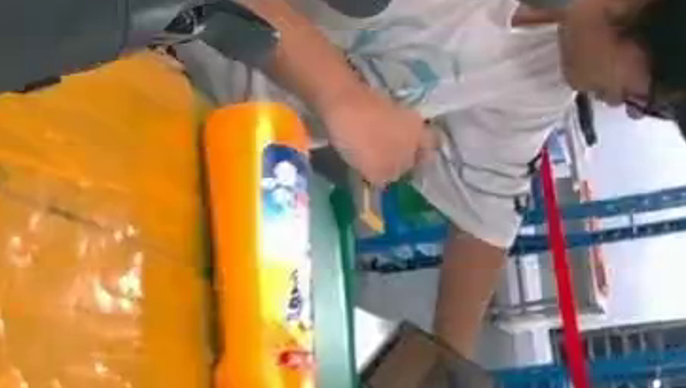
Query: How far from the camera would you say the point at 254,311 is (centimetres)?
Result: 56.4 centimetres.
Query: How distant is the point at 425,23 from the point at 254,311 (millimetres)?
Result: 404 millimetres.
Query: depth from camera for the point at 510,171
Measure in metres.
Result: 1.018 metres.
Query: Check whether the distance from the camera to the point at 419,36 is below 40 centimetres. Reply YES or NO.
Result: NO.
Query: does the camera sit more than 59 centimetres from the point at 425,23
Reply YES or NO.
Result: YES.
